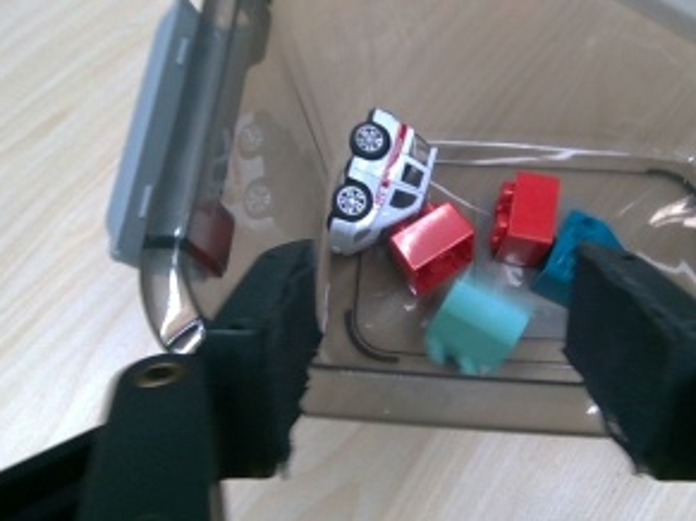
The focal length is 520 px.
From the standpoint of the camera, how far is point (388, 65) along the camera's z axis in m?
0.29

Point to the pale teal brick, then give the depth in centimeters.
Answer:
[477,323], 19.6 centimeters

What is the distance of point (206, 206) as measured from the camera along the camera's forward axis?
13.2 cm

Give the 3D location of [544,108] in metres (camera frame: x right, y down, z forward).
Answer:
(0.107, -0.083, 0.273)

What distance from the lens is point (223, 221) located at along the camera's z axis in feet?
0.47

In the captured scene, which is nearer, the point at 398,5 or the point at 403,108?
the point at 403,108

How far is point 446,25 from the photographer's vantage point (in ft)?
0.98

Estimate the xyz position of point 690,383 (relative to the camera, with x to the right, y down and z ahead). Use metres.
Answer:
(0.047, 0.017, 0.067)

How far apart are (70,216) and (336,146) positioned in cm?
14.0

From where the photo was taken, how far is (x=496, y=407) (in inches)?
4.03

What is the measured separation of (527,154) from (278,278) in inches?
8.34

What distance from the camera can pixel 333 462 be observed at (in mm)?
224

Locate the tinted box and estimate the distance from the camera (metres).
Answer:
(252, 123), 0.164 metres

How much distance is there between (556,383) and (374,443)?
0.14 meters

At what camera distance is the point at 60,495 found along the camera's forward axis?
0.07 metres

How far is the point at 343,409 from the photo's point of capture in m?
0.11

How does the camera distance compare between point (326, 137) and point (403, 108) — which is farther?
point (403, 108)

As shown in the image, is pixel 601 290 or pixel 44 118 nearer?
pixel 601 290

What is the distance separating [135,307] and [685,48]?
1.073 ft
